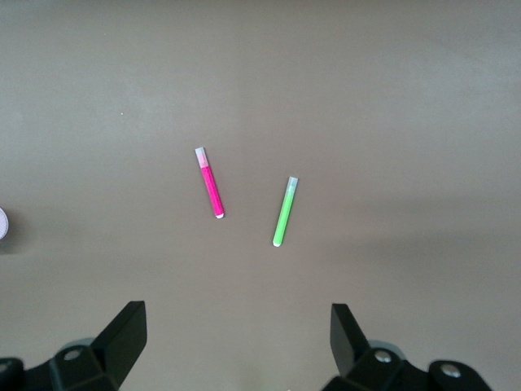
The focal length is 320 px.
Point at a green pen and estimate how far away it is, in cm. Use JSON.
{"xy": [291, 183], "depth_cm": 56.5}
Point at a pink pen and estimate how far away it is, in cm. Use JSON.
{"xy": [201, 156], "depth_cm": 56.4}
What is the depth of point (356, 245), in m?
0.586
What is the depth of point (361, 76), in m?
0.534
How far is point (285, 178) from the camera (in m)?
0.571
